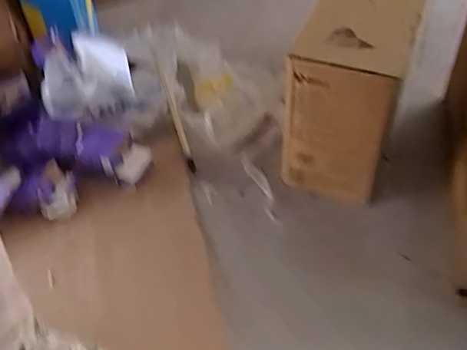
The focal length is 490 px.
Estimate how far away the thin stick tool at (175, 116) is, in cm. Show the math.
Edges: (157, 60), (194, 173)
True span across the view ≈ 30.9 cm
Span in pixels = √((194 - 157)² + (173 - 60)²) = 119 px
Depth = focal length · true span / span in pixels = 490 · 30.9 / 119 = 127.2 cm
